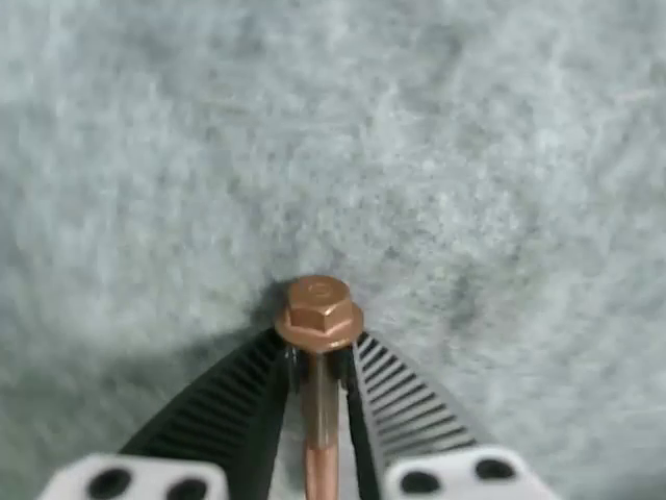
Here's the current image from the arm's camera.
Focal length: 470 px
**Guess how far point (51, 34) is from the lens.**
Point (51, 34) sits 8.9 cm from the camera.

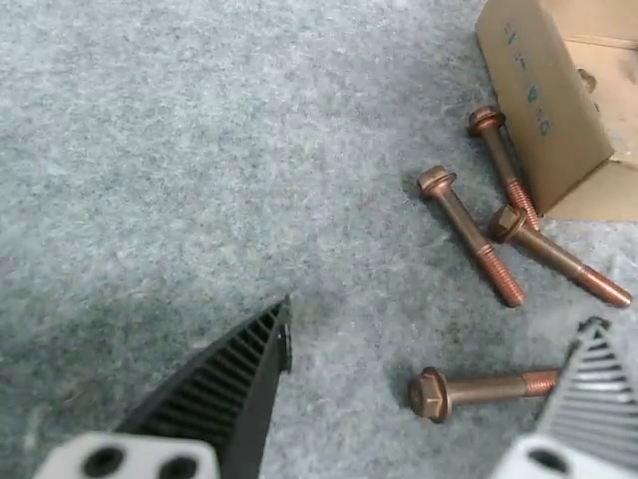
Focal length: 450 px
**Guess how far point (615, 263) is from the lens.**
Point (615, 263) sits 21.9 cm from the camera.

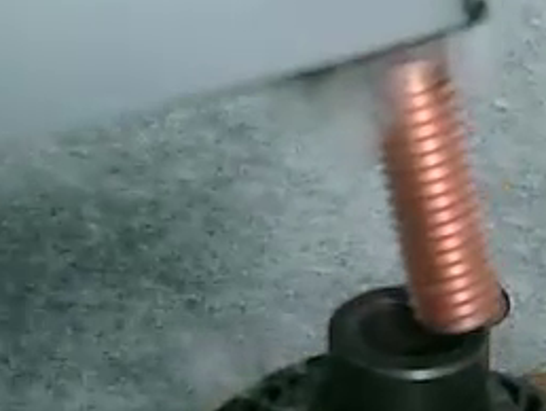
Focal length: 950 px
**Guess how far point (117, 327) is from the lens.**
Point (117, 327) sits 27.0 cm from the camera.

